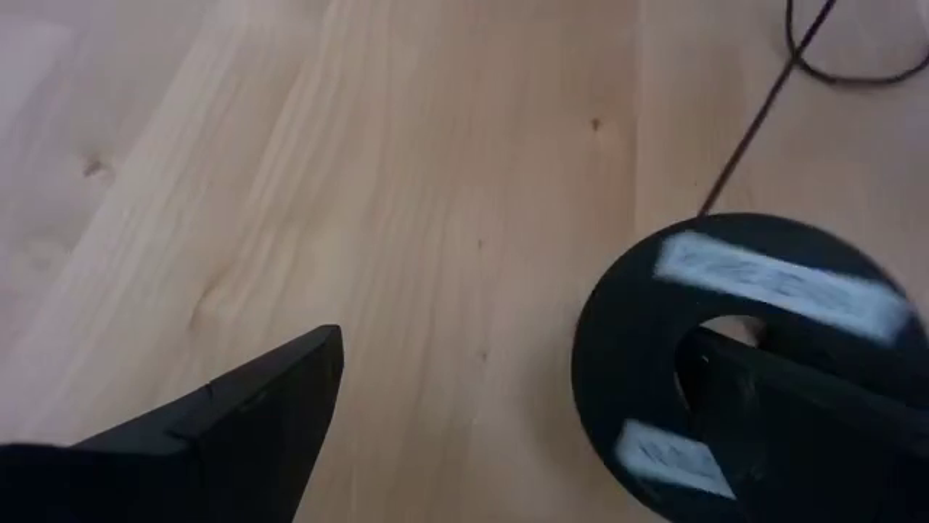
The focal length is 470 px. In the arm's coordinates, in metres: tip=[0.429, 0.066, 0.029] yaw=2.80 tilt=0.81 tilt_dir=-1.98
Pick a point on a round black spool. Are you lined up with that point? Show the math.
Round black spool: pixel (643, 311)
Going straight down, the gripper lands at: (498, 373)
Offset right in the picture ≈ 0.027 m
Offset up in the picture ≈ 0.004 m
Picture right, in the arm's axes = (cos(yaw), sin(yaw)) = (cos(2.80), sin(2.80)) = (-0.942, 0.335)
Picture up, in the arm's axes = (-sin(yaw), cos(yaw)) = (-0.335, -0.942)
Move = offset right * picture right + offset up * picture up = 0.027 * (-0.942, 0.335) + 0.004 * (-0.335, -0.942) = (-0.027, 0.005) m
New position = tip + move = (0.429, 0.066) + (-0.027, 0.005) = (0.402, 0.071) m
Length of the move = sqrt((-0.027)^2 + 0.005^2) = 0.027 m
Lined up (within 0.02 m)? 0.027 >= 0.02, so no
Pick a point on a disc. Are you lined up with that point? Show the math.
Disc: pixel (756, 266)
Going straight down, the gripper lands at: (498, 373)
Offset right in the picture ≈ 0.048 m
Offset up in the picture ≈ 0.011 m
Picture right, in the arm's axes = (cos(yaw), sin(yaw)) = (cos(2.80), sin(2.80)) = (-0.942, 0.335)
Picture up, in the arm's axes = (-sin(yaw), cos(yaw)) = (-0.335, -0.942)
Move = offset right * picture right + offset up * picture up = 0.048 * (-0.942, 0.335) + 0.011 * (-0.335, -0.942) = (-0.049, 0.006) m
New position = tip + move = (0.429, 0.066) + (-0.049, 0.006) = (0.380, 0.072) m
Length of the move = sqrt((-0.049)^2 + 0.006^2) = 0.049 m
Lined up (within 0.02 m)? 0.049 >= 0.02, so no
